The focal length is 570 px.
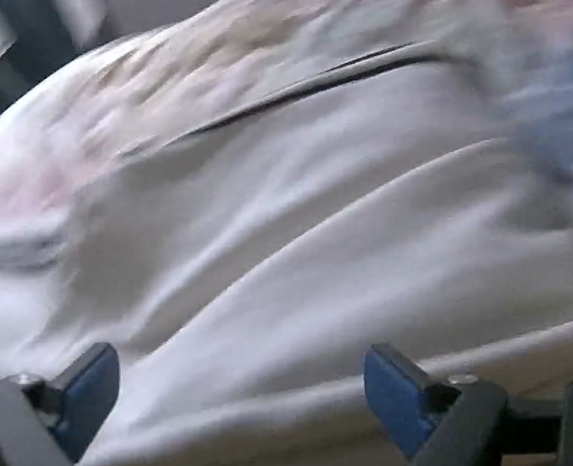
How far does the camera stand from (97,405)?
11.3 cm

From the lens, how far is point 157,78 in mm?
548

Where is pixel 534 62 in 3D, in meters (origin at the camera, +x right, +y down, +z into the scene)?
(0.169, -0.114, 0.349)

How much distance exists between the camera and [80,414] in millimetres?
104

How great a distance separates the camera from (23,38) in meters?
1.825

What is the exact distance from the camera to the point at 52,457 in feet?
0.227

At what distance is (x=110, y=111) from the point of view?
1.786 ft

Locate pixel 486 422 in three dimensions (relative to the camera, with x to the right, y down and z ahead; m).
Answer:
(0.031, 0.029, 0.080)

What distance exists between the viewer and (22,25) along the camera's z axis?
5.897 feet

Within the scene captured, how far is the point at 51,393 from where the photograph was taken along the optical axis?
9.8cm

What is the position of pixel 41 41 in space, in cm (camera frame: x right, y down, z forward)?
(-87.4, -69.4, 184.2)

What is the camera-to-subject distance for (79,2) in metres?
1.117
